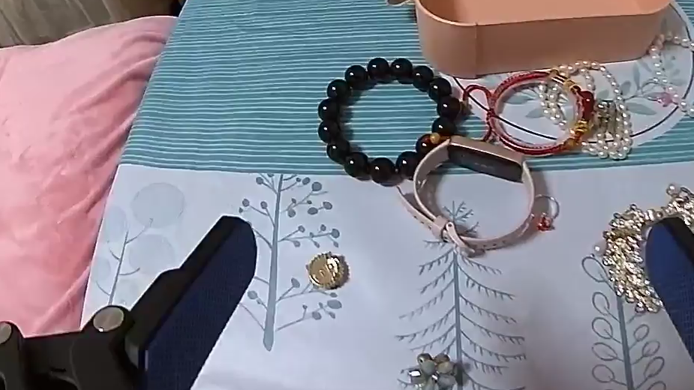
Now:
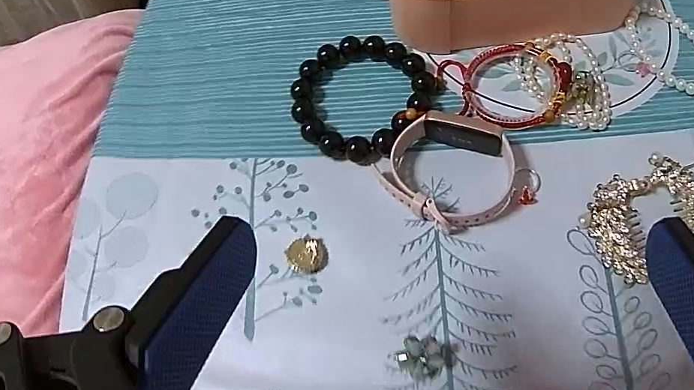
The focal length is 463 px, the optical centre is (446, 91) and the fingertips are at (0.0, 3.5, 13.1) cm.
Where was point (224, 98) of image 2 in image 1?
[252, 113]
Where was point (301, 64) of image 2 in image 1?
[330, 84]
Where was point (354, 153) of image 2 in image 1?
[378, 174]
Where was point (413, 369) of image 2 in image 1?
[425, 385]
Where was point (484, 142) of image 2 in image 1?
[505, 168]
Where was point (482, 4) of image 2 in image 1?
[508, 31]
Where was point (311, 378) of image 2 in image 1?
[326, 389]
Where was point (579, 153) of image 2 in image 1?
[598, 181]
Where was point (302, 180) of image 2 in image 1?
[326, 198]
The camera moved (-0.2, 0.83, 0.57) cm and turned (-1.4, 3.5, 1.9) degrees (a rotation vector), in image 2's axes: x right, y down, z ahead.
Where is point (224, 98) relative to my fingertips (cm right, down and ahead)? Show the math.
Match in image 1: (252, 113)
Lens distortion: too large to triangulate
Depth ~ 28.5 cm
Right of the camera ~ -14.9 cm
Down from the camera ~ 0.5 cm
From the fingertips = (right, down, depth) - fingertips = (-14.9, 0.5, 28.5) - (0.0, 3.5, 13.1) = (-14.9, -3.0, 15.4) cm
Between the fingers? no
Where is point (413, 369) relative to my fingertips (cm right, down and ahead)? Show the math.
Match in image 1: (425, 385)
Lens distortion: too large to triangulate
Depth ~ 18.9 cm
Right of the camera ~ -1.6 cm
Down from the camera ~ 13.1 cm
From the fingertips = (right, down, depth) - fingertips = (-1.6, 13.1, 18.9) - (0.0, 3.5, 13.1) = (-1.6, 9.6, 5.8) cm
Between the fingers? no
